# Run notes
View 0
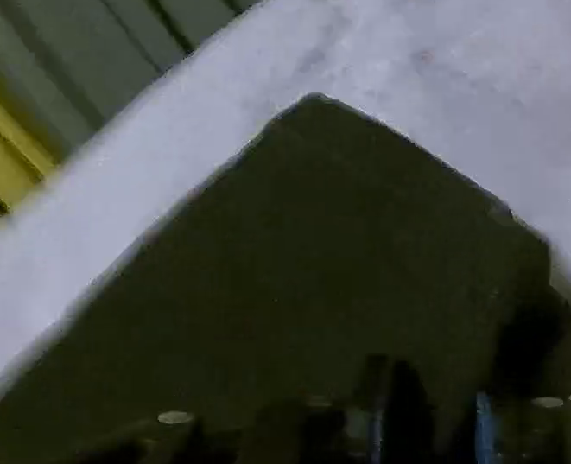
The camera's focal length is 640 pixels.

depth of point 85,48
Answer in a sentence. Point 85,48 sits about 98.0cm away.
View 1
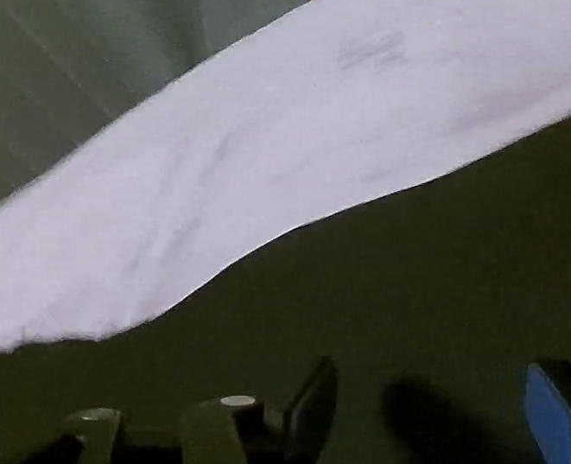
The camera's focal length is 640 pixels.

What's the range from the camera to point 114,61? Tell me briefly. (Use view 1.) Somewhere near 116.7cm.
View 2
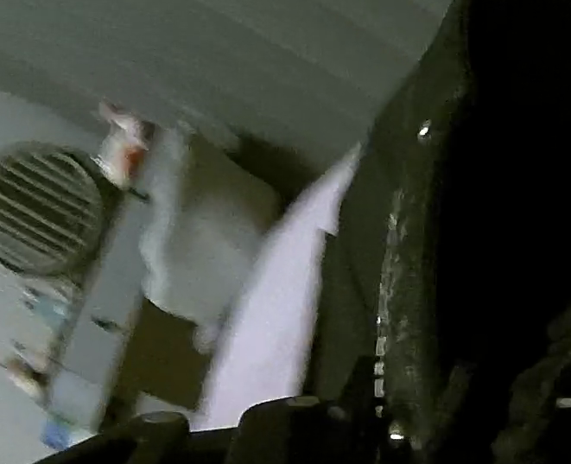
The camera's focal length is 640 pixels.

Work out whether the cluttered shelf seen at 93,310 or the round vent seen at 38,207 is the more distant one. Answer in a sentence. It's the round vent.
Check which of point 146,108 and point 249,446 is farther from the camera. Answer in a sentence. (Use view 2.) Point 146,108, it's more distant.
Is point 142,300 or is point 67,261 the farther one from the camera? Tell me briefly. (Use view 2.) Probably point 67,261.
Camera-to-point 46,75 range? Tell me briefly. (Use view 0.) Around 96.3cm.
